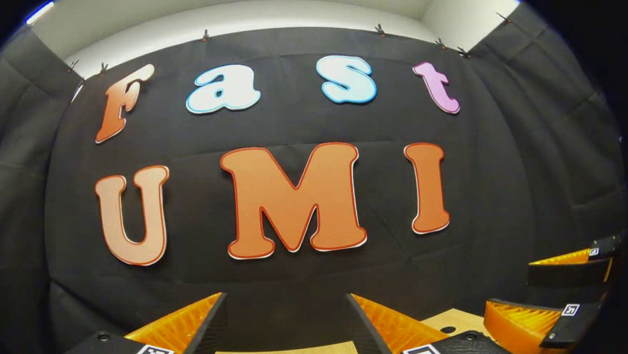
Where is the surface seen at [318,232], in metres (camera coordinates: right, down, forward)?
(0.014, 0.161, 0.581)

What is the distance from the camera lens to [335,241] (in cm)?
58.6

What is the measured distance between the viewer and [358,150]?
25.10 inches

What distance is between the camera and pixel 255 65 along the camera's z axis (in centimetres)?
63.1

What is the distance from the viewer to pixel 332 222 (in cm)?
59.2

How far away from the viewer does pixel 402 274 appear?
0.61 meters

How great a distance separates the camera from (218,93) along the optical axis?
23.65 inches

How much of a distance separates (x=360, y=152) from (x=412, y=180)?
18.8 cm

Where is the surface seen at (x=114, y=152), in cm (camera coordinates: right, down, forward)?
(-60.8, -11.0, 51.2)

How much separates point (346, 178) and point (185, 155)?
0.44m

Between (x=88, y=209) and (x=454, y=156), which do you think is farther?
(x=454, y=156)

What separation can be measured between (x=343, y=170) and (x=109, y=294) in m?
0.88

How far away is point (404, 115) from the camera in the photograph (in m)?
0.68

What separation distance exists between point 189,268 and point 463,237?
88.7 centimetres

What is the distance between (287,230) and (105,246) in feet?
1.92

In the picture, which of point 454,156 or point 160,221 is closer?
point 160,221

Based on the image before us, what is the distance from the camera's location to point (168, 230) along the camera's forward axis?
51.1 centimetres

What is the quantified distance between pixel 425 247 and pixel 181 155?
783mm

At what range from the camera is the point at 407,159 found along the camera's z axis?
2.171 feet

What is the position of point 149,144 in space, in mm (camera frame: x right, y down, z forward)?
(-471, -122, 538)
